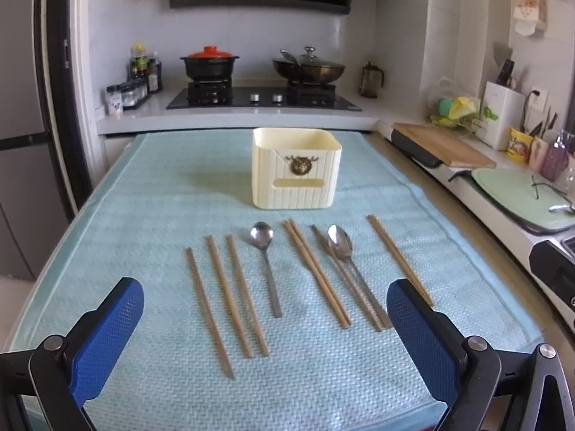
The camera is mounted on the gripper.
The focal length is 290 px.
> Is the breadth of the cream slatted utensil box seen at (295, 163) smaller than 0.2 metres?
yes
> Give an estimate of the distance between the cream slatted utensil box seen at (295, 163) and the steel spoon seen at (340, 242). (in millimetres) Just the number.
158
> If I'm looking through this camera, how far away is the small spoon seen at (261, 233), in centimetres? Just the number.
46.4
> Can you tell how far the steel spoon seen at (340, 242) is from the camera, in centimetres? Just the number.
45.2
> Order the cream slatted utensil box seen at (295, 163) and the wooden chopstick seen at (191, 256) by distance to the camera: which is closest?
wooden chopstick
